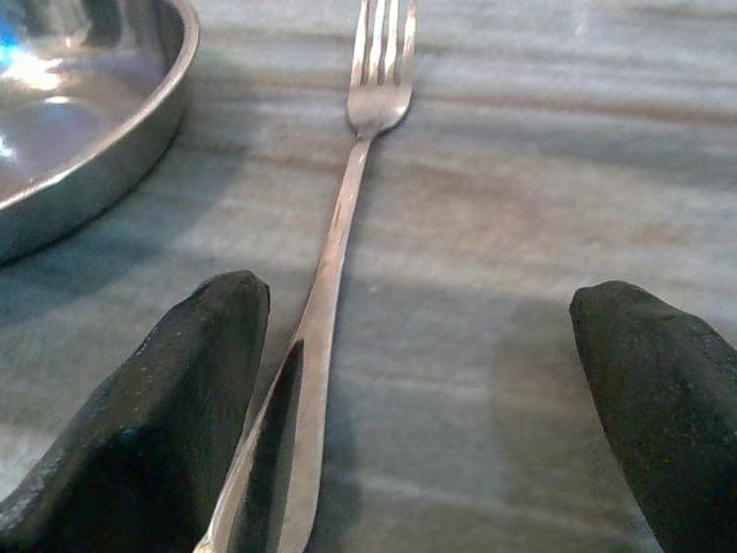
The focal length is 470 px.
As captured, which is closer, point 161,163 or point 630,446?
point 630,446

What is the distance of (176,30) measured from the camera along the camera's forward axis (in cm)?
15.5

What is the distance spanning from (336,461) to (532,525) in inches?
1.41

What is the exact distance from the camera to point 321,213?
5.02 inches

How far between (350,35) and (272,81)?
0.041 metres

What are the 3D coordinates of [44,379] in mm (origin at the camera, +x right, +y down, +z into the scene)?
(-73, 24, 104)

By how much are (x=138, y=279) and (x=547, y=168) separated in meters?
0.114

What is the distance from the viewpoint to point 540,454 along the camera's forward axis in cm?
8.5

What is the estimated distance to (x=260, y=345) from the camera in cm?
9.5

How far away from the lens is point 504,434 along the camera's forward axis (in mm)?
88

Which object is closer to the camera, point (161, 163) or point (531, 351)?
point (531, 351)

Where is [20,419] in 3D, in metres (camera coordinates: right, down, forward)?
(-0.074, 0.032, 0.099)

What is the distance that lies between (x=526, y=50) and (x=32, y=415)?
18.5 cm

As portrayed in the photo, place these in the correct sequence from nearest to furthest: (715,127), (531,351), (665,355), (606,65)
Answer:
(665,355) → (531,351) → (715,127) → (606,65)

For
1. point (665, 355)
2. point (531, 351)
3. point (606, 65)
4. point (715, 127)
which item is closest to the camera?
point (665, 355)

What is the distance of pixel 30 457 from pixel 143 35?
0.474ft

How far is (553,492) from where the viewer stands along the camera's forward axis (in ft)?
0.266

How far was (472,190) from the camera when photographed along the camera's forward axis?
12.8cm

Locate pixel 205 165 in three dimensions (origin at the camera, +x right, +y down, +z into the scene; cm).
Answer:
(-5.1, -3.3, 14.5)

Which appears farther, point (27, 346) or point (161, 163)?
point (161, 163)

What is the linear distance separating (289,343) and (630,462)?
69 mm

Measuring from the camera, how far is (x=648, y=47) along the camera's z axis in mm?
164

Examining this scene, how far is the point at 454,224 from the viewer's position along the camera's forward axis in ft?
0.398
